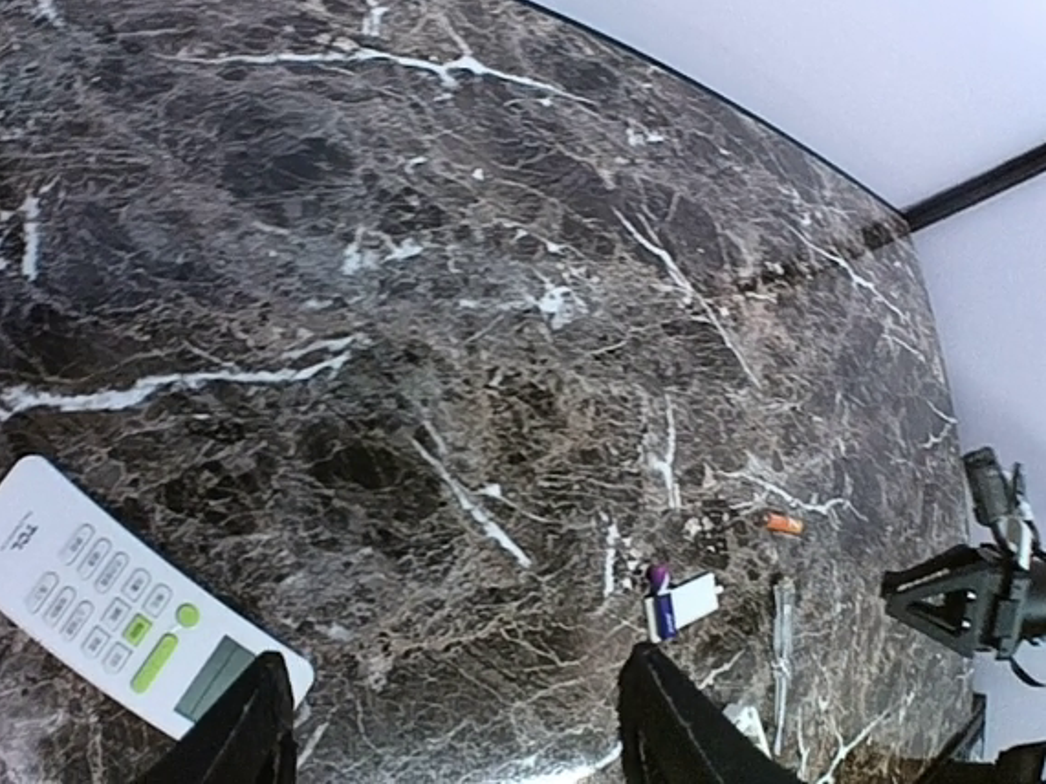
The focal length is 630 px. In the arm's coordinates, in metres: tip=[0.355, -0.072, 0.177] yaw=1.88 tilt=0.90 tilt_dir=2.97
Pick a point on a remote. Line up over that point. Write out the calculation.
Remote: at (43, 550)
Where the gripper would land: (252, 610)
Error right in the picture ~ -0.083 m
Error up in the picture ~ 0.017 m
Picture right, in the arm's axes = (cos(yaw), sin(yaw)) = (cos(1.88), sin(1.88)) = (-0.304, 0.953)
Picture up, in the arm's axes = (-sin(yaw), cos(yaw)) = (-0.953, -0.304)
Move = error right * picture right + error up * picture up = -0.083 * (-0.304, 0.953) + 0.017 * (-0.953, -0.304) = (0.009, -0.084) m
Goal = tip + move = (0.355, -0.072) + (0.009, -0.084) = (0.364, -0.156) m
Distance to move = sqrt(0.009**2 + (-0.084)**2) = 0.084 m
Lined up already (within 0.02 m)? 0.084 >= 0.02, so no
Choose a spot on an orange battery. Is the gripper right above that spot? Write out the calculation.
Orange battery: at (779, 522)
Where the gripper would land: (252, 610)
Error right in the picture ~ 0.341 m
Error up in the picture ~ 0.032 m
Picture right, in the arm's axes = (cos(yaw), sin(yaw)) = (cos(1.88), sin(1.88)) = (-0.304, 0.953)
Picture up, in the arm's axes = (-sin(yaw), cos(yaw)) = (-0.953, -0.304)
Move = error right * picture right + error up * picture up = 0.341 * (-0.304, 0.953) + 0.032 * (-0.953, -0.304) = (-0.134, 0.315) m
Goal = tip + move = (0.355, -0.072) + (-0.134, 0.315) = (0.221, 0.243) m
Distance to move = sqrt((-0.134)**2 + 0.315**2) = 0.342 m
Lined up (within 0.02 m)? 0.342 >= 0.02, so no
